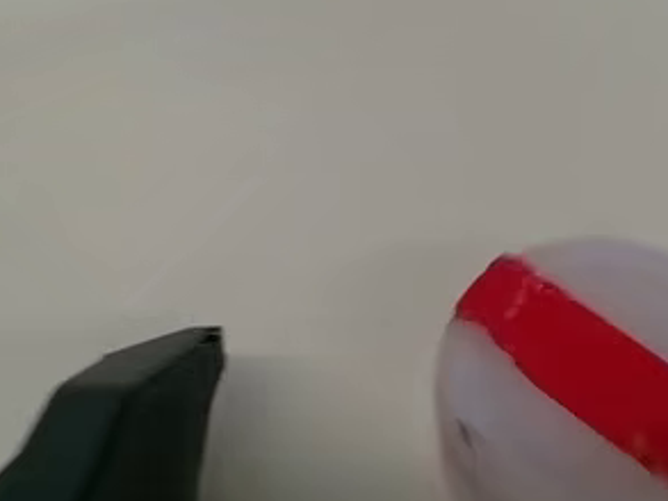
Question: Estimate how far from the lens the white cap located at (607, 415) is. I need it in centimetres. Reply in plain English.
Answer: The depth of the white cap located at (607, 415) is 8.2 centimetres.

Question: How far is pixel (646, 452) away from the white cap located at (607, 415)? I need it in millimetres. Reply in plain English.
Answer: A straight line from pixel (646, 452) to the white cap located at (607, 415) would be 5 millimetres long.

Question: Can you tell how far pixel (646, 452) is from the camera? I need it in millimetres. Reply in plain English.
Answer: In this image, the depth of pixel (646, 452) is roughly 80 millimetres.

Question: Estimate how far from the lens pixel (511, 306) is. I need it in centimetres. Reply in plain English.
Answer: In this image, the depth of pixel (511, 306) is roughly 8.7 centimetres.

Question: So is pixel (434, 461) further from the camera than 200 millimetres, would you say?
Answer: no

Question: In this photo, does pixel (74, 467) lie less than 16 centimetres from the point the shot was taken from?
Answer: yes

